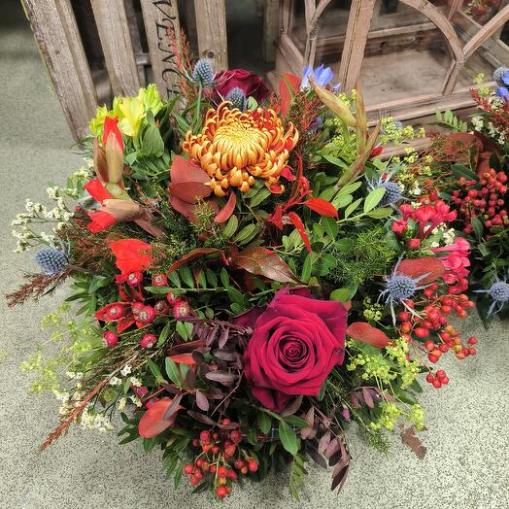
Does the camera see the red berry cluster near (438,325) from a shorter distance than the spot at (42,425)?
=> Yes
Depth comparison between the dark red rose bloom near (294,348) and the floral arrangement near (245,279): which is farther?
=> The floral arrangement
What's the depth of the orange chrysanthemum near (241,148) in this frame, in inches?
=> Approximately 26.1 in
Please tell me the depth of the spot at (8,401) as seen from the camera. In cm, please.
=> Approximately 92.8 cm
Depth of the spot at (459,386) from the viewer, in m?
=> Approximately 0.957 m
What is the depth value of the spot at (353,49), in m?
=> Approximately 0.976 m
